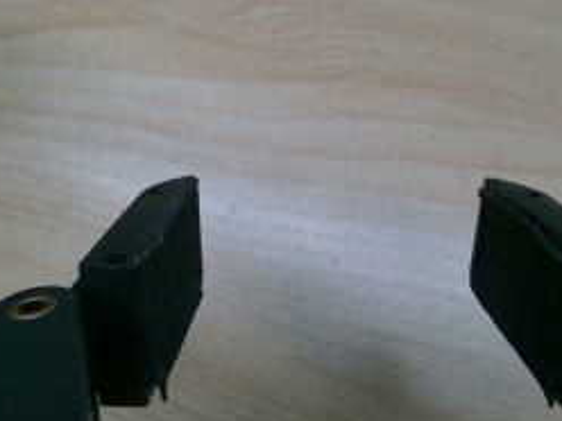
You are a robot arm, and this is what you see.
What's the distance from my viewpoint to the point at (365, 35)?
18.1 cm
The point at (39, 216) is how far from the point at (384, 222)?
10.1 cm
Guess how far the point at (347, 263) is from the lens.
14.2 cm
